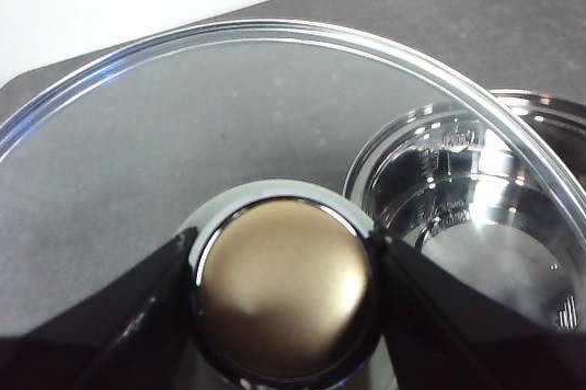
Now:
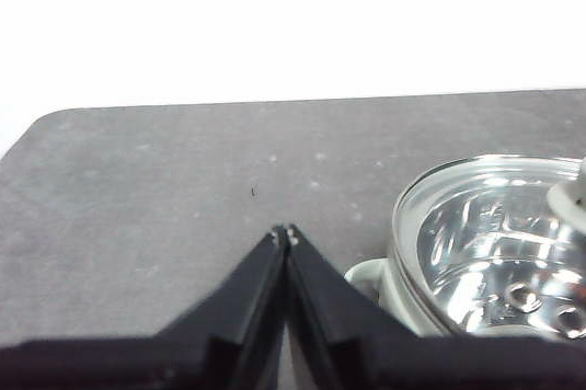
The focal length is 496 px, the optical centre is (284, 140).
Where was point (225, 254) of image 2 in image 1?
hidden
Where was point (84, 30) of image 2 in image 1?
[8, 1]
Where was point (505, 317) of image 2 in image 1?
[452, 225]
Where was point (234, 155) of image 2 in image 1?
[197, 97]
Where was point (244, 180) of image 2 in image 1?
[213, 125]
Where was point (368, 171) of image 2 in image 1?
[325, 86]
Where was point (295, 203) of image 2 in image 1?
[263, 140]
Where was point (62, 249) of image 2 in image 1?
[71, 239]
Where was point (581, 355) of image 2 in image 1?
on the gripper
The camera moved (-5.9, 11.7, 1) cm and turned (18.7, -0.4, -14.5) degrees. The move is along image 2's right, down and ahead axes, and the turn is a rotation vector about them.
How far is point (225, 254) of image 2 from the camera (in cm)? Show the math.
In image 1: hidden, so can't triangulate
Depth ~ 50.2 cm
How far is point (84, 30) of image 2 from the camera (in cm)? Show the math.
In image 1: (8, 1)
Lens distortion: small
Without the rotation = (8, 1) rotated by (-18.7, 0.4, 14.5) degrees = (49, 105)
Shift in y = 105 - 30 = 75 px
Pixels from centre = 105 - 140 = -35 px
Depth = (focal length * move down - pixels from centre * move ahead) / shift = (496 * 11.7 - (-35) * 1) / 75 = (5803.2 - (-35)) / 75 = 5838.2 / 75 = 77.8 cm
